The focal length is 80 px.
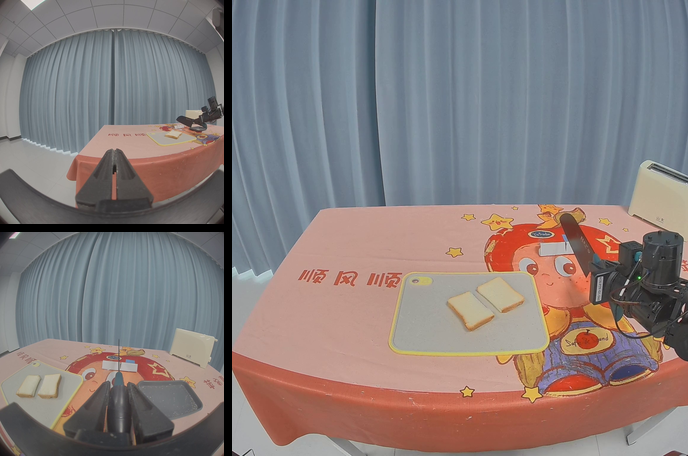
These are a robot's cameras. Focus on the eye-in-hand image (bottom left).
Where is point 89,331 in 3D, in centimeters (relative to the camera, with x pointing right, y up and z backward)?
(-30.4, 16.9, -101.5)

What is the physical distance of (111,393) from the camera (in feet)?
0.245

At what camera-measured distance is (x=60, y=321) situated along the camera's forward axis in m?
1.085

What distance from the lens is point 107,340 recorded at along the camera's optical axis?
1.032 meters

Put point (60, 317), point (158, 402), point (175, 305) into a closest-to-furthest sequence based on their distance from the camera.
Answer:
point (158, 402) < point (175, 305) < point (60, 317)

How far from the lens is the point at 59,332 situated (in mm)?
1126

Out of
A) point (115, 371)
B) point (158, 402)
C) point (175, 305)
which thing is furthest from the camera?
point (175, 305)

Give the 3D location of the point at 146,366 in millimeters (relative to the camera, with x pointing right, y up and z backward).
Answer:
(133, -86, -267)

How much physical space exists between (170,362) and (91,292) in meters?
1.097

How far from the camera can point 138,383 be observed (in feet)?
0.568

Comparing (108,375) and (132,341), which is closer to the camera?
(108,375)

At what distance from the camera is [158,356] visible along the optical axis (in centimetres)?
35.1

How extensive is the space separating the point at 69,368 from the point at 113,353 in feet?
0.702

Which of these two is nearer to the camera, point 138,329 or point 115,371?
point 115,371

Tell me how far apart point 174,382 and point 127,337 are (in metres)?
0.811

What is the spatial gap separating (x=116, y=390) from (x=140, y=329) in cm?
91.3

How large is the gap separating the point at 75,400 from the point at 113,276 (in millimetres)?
1174

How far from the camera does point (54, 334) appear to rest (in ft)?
3.877

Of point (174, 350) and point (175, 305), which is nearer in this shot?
point (174, 350)

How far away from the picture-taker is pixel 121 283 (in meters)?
0.772

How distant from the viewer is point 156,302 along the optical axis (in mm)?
762

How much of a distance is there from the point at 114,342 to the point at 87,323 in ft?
1.454

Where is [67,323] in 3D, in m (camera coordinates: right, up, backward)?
(-0.662, 0.301, -1.033)
